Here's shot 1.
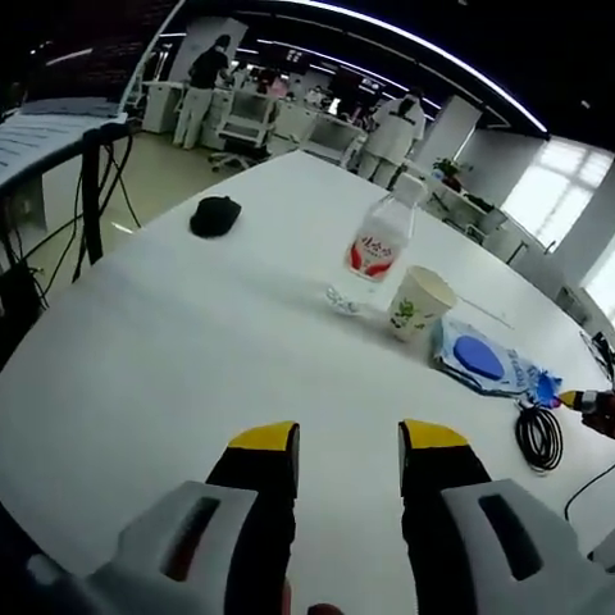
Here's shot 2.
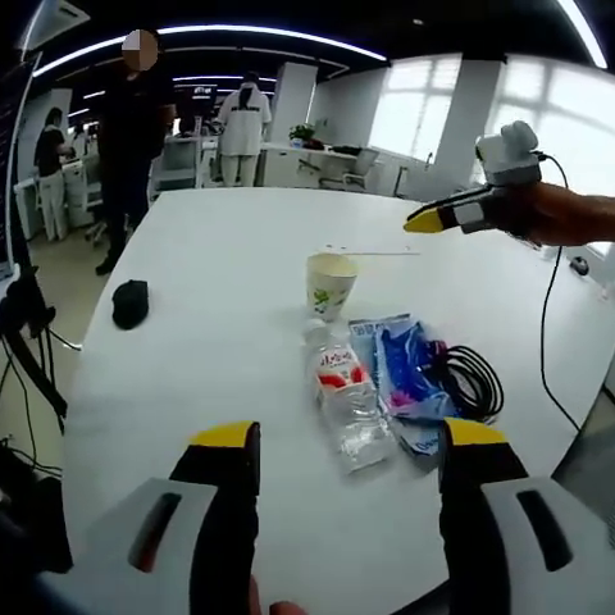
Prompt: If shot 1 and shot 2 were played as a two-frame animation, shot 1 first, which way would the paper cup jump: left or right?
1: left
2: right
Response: 1

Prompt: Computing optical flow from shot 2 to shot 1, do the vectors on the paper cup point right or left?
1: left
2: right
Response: 2

